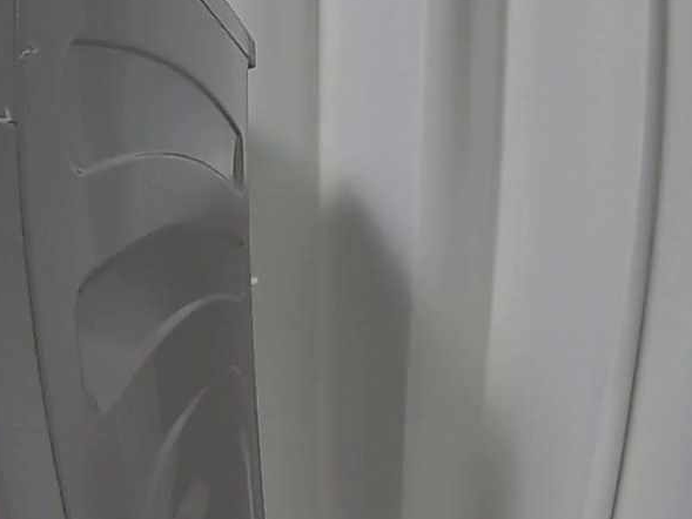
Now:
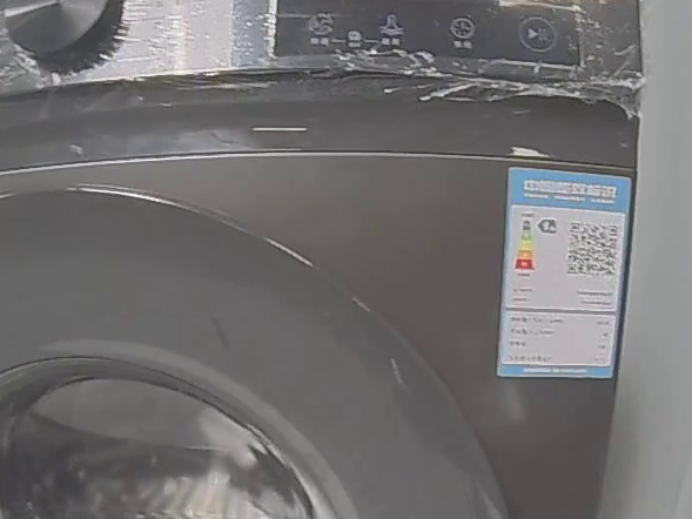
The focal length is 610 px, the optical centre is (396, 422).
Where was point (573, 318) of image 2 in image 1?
out of view
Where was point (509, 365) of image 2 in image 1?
out of view
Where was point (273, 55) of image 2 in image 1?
out of view
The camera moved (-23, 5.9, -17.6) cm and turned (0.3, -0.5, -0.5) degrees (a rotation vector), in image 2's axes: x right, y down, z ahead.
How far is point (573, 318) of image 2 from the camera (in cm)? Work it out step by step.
Match in image 1: out of view, so can't triangulate
Depth ≈ 31.3 cm
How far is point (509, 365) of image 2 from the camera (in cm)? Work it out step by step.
Match in image 1: out of view, so can't triangulate
Depth ≈ 32.1 cm
